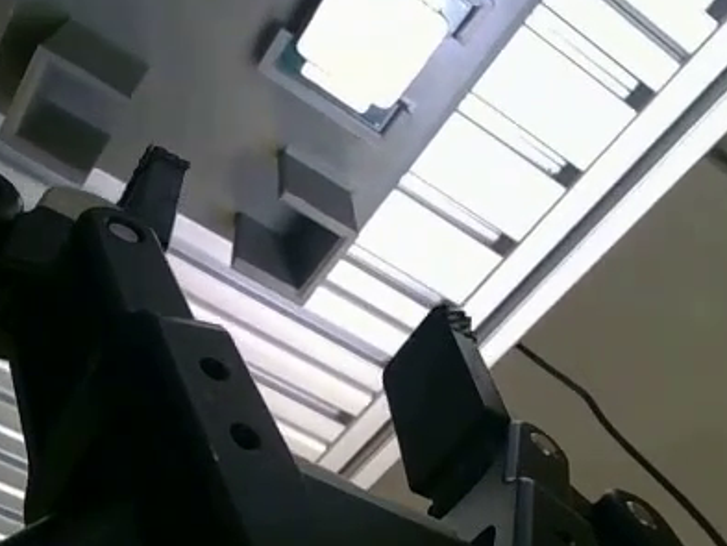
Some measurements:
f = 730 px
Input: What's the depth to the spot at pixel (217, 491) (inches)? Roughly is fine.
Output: 3 in
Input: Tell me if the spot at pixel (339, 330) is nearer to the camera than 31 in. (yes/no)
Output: yes
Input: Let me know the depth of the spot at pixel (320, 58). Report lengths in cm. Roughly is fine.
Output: 26 cm
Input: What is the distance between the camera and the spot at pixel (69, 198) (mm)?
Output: 113 mm
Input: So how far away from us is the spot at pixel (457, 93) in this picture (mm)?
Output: 285 mm
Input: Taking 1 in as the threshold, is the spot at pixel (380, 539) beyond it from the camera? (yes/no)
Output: yes
